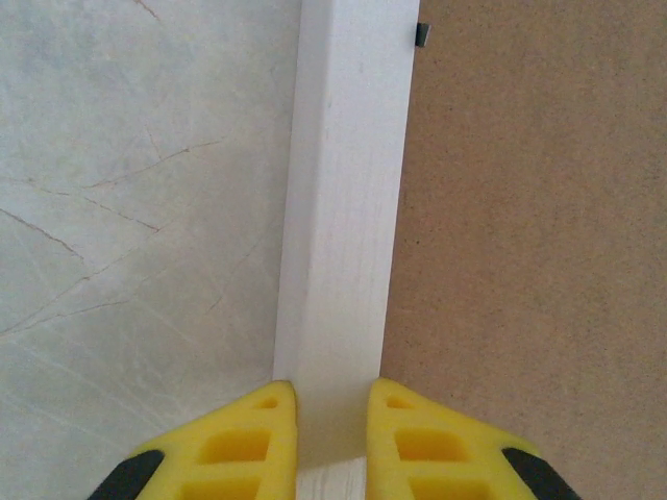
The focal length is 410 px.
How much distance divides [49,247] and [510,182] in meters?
0.116

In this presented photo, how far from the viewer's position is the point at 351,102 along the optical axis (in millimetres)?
78

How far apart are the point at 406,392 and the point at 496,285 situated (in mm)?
51

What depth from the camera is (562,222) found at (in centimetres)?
12.2

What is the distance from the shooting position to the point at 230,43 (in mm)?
93

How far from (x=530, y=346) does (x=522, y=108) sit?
0.230 ft

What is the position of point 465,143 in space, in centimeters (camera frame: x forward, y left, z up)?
(11.0, -3.7, 2.9)

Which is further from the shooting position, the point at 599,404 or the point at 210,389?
the point at 599,404

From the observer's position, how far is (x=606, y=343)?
133 millimetres

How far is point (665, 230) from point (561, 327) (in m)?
0.058

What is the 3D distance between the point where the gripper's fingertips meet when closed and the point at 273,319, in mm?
26

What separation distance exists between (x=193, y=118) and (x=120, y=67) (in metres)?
0.018

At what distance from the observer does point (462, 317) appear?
0.116 metres

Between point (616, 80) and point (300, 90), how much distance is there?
0.098m

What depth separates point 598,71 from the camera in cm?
11.9

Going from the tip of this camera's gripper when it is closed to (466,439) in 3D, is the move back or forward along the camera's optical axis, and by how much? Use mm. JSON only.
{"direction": "back", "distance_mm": 27}

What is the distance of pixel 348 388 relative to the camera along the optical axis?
0.083 m

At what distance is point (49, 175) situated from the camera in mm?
86

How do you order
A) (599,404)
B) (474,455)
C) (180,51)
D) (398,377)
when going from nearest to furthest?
(474,455), (180,51), (398,377), (599,404)

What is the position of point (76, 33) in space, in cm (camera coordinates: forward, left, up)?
(8.3, 5.2, 4.5)

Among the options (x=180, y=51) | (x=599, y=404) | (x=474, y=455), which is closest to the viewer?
(x=474, y=455)

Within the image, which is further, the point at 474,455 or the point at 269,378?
the point at 269,378

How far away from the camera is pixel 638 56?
0.122m

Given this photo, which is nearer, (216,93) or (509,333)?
(216,93)

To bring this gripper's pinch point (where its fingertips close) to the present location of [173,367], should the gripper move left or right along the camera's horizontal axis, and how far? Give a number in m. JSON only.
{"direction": "left", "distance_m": 0.038}

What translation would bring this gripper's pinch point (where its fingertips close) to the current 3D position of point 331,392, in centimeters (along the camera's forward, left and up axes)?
(-1.0, 0.0, 0.7)

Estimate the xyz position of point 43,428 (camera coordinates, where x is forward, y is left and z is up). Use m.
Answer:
(0.092, 0.065, -0.040)
